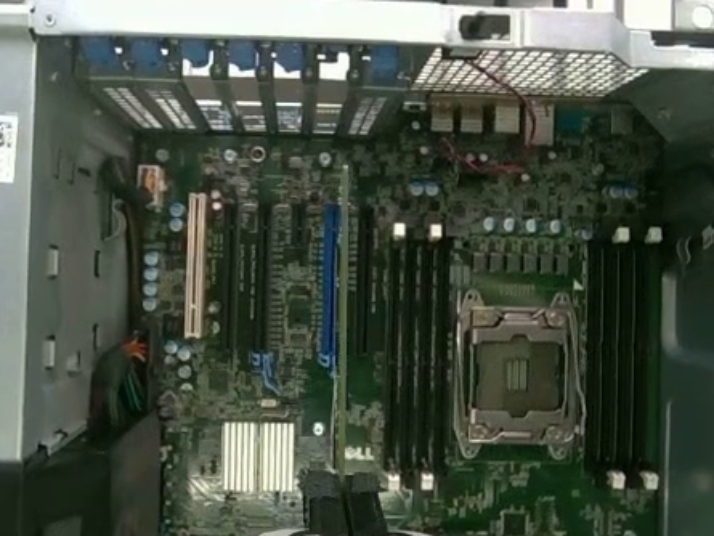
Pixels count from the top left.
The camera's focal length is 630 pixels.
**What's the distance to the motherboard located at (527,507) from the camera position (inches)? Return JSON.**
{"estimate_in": 15.8}

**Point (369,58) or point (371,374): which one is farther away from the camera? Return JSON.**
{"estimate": "point (371,374)"}

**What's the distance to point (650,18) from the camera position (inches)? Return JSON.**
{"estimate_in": 17.0}

